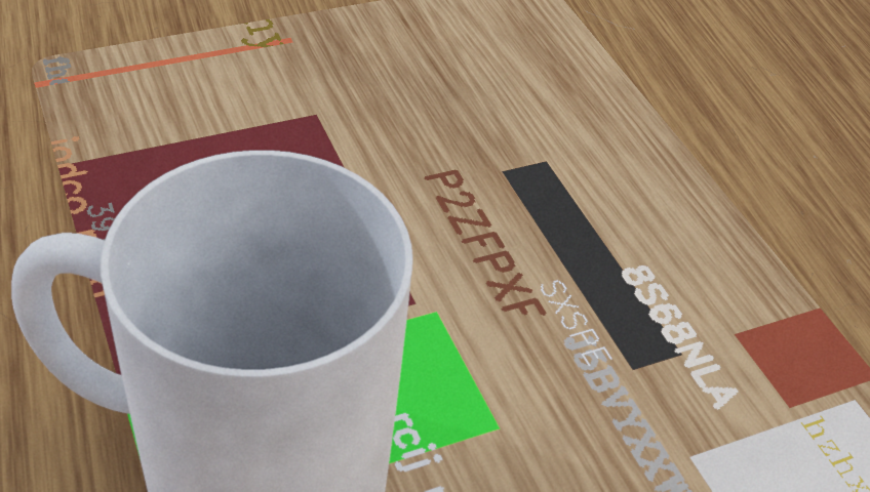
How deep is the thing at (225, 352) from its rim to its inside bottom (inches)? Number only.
3.7
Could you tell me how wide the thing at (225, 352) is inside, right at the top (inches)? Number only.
2.7
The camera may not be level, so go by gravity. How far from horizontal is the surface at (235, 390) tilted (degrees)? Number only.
90
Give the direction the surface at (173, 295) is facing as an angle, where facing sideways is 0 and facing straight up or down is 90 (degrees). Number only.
1
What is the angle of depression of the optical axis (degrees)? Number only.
46
